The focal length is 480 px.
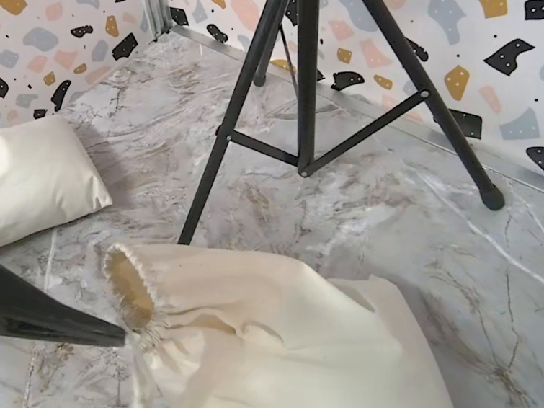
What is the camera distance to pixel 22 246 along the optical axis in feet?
1.84

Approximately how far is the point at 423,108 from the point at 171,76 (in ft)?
1.19

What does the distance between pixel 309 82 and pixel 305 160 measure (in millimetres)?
100

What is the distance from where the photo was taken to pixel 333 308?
355mm

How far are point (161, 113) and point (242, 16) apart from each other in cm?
18.7

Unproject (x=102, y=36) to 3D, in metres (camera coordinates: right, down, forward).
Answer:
(-0.302, -0.278, 0.808)

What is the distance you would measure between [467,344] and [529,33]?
288mm

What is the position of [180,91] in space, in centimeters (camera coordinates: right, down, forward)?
(-14.5, -16.1, 73.1)

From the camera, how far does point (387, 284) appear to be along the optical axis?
45.7cm

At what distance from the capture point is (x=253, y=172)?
62.1 cm

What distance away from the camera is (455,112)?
64.8cm

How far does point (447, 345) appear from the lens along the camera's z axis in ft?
1.58

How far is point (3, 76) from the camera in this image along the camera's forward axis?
0.69 m

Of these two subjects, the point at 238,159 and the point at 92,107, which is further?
the point at 92,107

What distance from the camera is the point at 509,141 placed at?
629 mm

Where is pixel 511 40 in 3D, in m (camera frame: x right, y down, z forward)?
(0.229, -0.155, 0.561)

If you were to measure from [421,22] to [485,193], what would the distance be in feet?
0.64

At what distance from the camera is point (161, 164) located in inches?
25.07

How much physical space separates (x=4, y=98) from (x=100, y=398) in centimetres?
50.4
